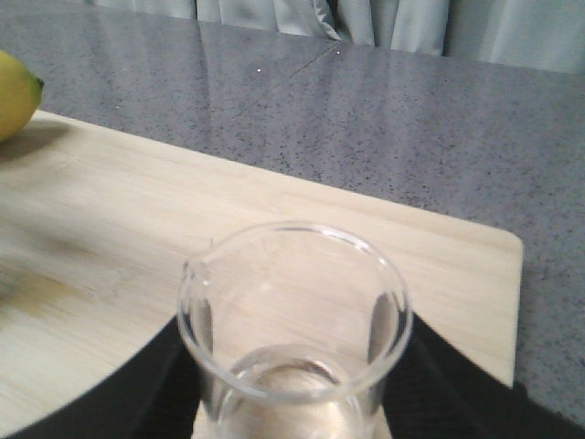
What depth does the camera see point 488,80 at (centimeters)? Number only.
43.3
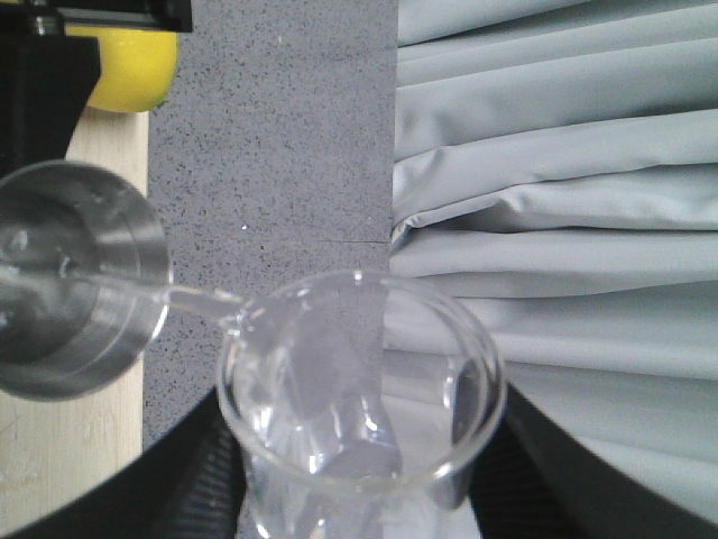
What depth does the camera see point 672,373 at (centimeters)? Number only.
46.0
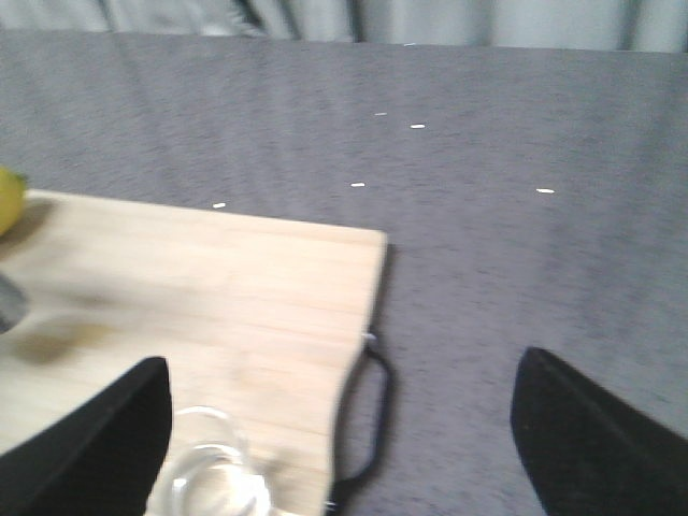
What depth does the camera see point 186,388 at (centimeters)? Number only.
30.7
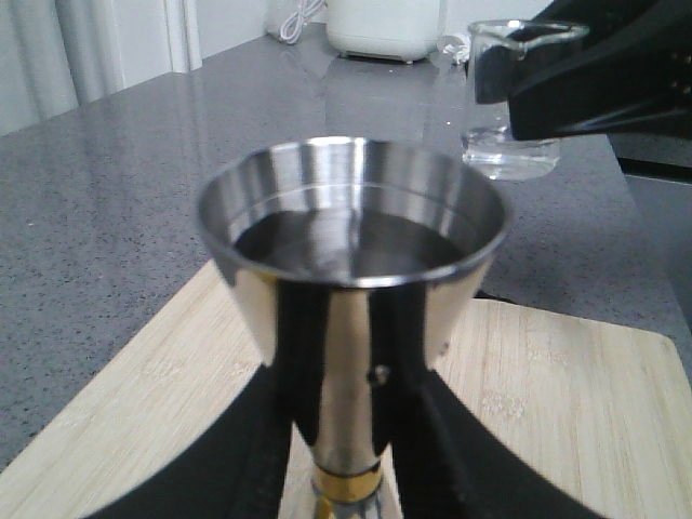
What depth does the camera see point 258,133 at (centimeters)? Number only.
61.4
